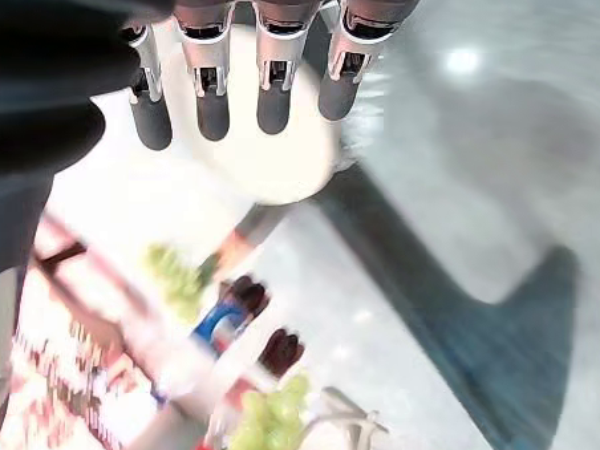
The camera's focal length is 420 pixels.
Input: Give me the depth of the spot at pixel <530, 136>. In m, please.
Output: 0.695 m
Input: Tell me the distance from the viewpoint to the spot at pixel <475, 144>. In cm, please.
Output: 74.5 cm
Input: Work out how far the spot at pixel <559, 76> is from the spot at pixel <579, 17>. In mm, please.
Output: 76 mm
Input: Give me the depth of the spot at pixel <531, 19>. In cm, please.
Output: 60.3 cm
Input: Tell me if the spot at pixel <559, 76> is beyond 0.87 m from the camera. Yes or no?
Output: no
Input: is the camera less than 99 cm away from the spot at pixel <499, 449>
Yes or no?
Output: yes
